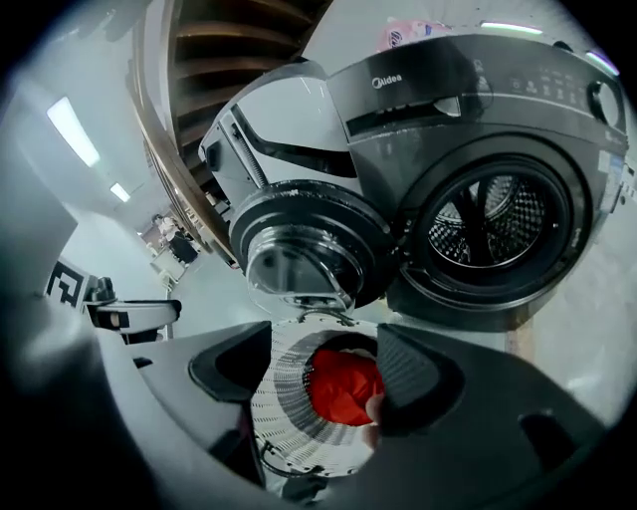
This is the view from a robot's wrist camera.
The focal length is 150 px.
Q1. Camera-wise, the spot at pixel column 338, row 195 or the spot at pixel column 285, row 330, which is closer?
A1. The spot at pixel column 338, row 195 is closer to the camera.

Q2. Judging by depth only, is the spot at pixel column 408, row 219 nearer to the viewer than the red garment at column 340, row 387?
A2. Yes.

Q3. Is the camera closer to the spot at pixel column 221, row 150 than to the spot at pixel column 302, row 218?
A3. No.

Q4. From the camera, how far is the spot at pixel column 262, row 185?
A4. Approximately 0.546 m.

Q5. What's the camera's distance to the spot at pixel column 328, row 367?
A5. That's 0.490 m.

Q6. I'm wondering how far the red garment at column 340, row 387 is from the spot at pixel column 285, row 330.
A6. 0.296 m or so.

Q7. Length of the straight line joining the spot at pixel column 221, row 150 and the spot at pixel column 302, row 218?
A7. About 0.556 m, straight-line.

